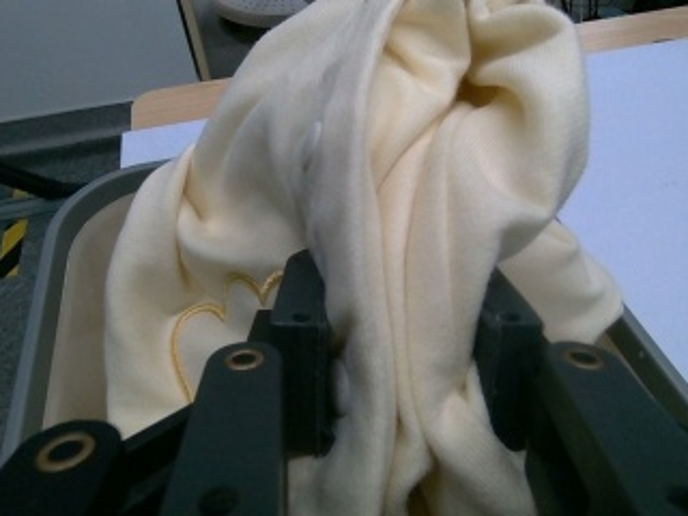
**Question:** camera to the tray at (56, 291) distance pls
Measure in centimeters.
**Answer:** Approx. 16.5 centimeters

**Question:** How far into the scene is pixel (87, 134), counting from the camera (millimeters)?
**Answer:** Approx. 1349 millimeters

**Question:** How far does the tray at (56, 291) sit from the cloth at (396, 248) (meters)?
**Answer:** Approx. 0.139 meters

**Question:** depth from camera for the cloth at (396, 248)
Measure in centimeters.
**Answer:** Approx. 8.3 centimeters

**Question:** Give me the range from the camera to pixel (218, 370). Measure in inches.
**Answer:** Approx. 2.7 inches

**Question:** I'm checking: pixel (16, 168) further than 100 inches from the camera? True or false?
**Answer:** False

